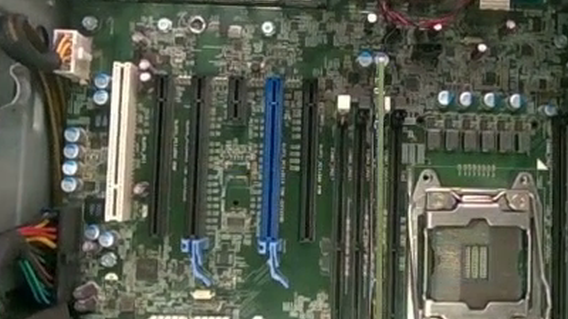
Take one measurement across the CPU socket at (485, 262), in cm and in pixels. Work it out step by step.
True size ≈ 7.6 cm
Edges: (410, 262), (543, 263)
Size in the image = √((543 − 410)² + (263 − 262)²) = 133 px
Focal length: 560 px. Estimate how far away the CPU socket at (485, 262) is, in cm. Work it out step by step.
Distance from the camera = focal length × true size / size in the image = 560 × 7.6 / 133 = 32.0 cm
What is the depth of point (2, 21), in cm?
25.1
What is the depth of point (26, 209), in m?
0.284
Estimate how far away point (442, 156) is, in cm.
31.9
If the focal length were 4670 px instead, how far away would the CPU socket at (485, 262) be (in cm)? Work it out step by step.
Distance from the camera = focal length × true size / size in the image = 4670 × 7.6 / 133 = 266.9 cm
